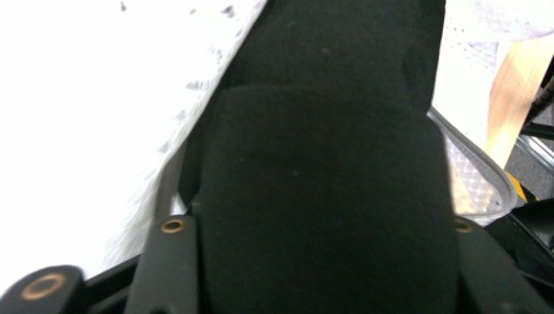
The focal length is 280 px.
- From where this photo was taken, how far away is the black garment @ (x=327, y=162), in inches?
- The depth is 2.6 inches.
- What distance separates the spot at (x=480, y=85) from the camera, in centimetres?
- Approximately 19.9 centimetres.
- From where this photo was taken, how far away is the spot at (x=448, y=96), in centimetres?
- 19.3 centimetres from the camera.
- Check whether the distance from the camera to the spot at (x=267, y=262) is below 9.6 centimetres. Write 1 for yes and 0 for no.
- 1
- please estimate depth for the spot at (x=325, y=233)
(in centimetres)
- I'd say 6.0 centimetres.
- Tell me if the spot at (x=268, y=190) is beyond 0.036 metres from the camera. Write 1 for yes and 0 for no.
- 1
